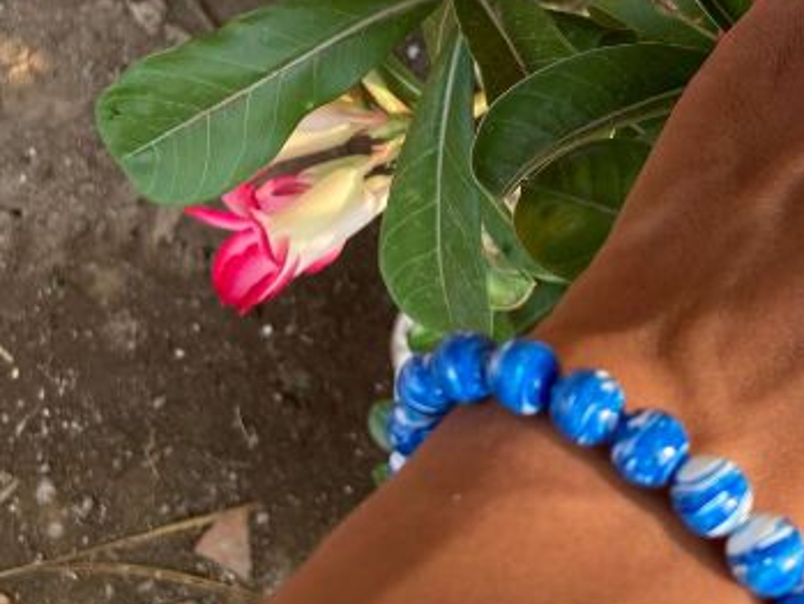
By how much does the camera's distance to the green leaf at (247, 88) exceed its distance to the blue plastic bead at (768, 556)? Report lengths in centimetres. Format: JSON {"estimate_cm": 15}
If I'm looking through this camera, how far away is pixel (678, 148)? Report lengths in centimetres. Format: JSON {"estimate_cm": 31}
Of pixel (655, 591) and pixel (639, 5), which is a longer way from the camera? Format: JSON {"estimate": "pixel (639, 5)"}
